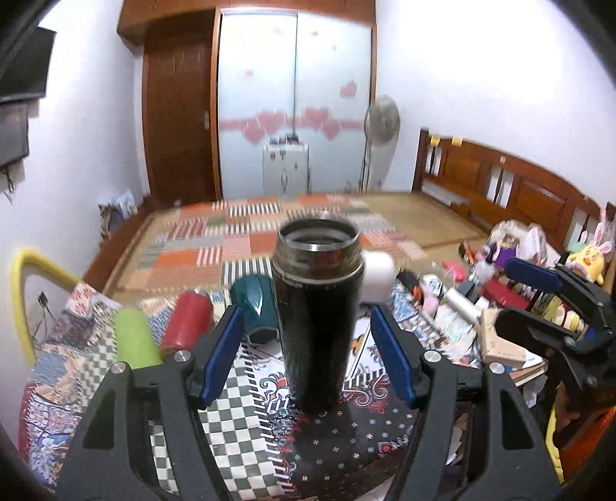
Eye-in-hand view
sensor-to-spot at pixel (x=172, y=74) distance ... 176.3 cm
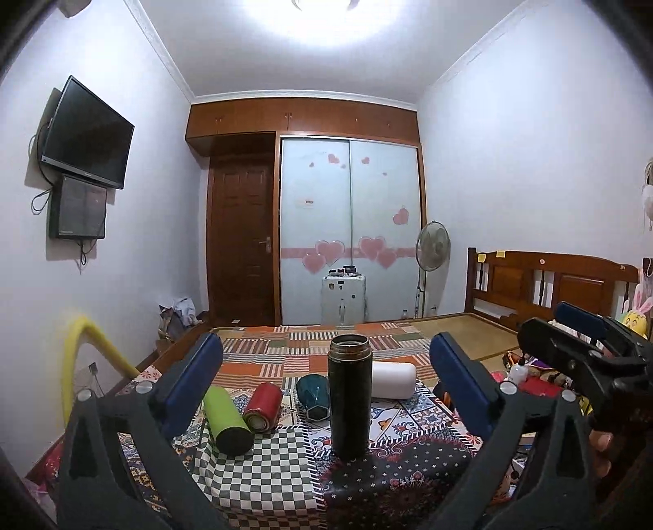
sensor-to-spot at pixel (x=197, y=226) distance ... 277.5 cm
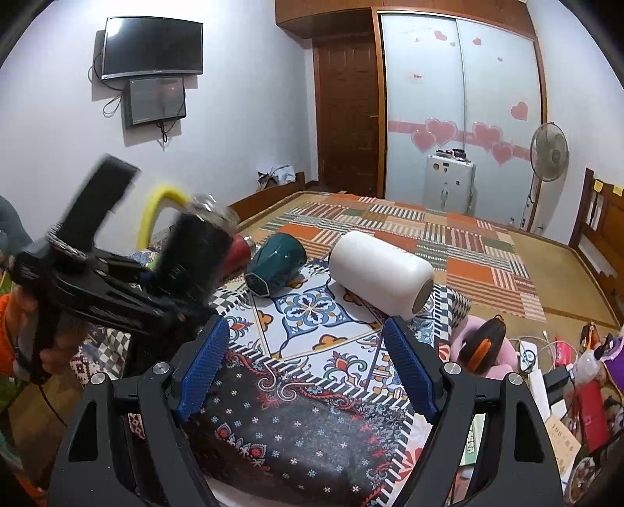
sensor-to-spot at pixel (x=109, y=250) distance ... 101.8 cm
